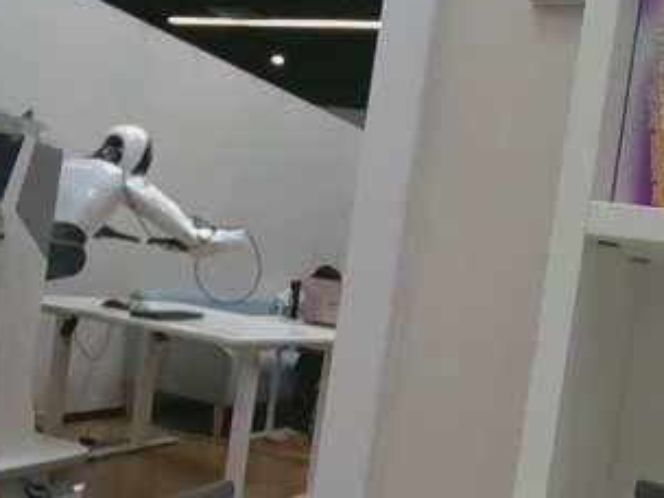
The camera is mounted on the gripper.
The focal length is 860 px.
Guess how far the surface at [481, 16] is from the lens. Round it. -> Roughly 75 cm.
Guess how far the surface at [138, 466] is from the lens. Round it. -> Roughly 374 cm.
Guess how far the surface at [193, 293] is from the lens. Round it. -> Roughly 433 cm.
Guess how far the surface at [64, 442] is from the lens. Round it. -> Roughly 288 cm.
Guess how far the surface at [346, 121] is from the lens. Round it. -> Roughly 579 cm.
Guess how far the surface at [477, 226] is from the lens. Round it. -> Roughly 74 cm.
